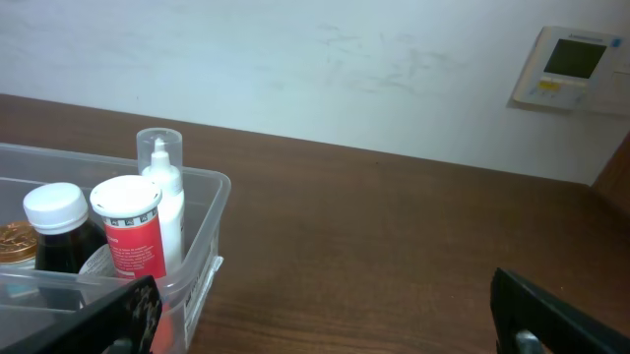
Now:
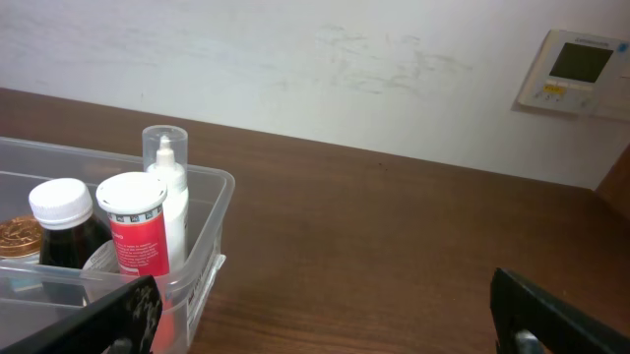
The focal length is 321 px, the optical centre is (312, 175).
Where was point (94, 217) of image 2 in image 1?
[89, 221]
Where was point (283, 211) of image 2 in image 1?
[280, 212]
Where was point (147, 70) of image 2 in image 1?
[142, 73]
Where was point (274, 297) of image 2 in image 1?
[272, 298]
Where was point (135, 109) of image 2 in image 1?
[131, 112]
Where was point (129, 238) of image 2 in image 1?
[124, 242]
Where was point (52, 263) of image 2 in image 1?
[48, 268]
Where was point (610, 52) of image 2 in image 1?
[604, 48]
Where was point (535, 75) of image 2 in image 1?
[529, 71]
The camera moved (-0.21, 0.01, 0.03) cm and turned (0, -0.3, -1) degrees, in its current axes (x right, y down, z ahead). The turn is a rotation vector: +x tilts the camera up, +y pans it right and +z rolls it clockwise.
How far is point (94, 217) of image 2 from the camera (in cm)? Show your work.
Same point in image 1: (89, 221)
Lens distortion: small
Without the rotation = (89, 221) rotated by (0, 0.3, 1) degrees = (91, 217)
Shift in x = 91 − 94 = -3 px, too small to triangulate
Depth ≈ 22.1 cm
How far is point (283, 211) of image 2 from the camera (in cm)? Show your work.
Same point in image 1: (280, 212)
Lens distortion: small
Without the rotation = (280, 212) rotated by (0, 0.3, 1) degrees = (281, 211)
Shift in x = 281 − 283 = -2 px, too small to triangulate
Depth ≈ 41.3 cm
